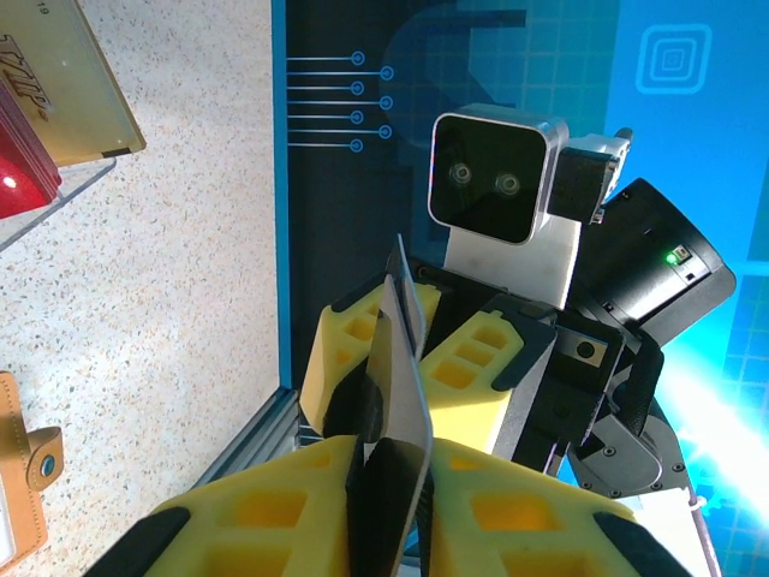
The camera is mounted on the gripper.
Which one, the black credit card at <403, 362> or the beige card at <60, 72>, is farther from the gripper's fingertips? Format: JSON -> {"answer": "beige card"}
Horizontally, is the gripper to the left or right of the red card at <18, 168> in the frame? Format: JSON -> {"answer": "right"}
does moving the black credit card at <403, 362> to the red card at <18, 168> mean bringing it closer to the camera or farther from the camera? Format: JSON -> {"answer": "farther"}
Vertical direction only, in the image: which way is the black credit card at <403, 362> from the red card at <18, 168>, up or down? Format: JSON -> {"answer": "down"}
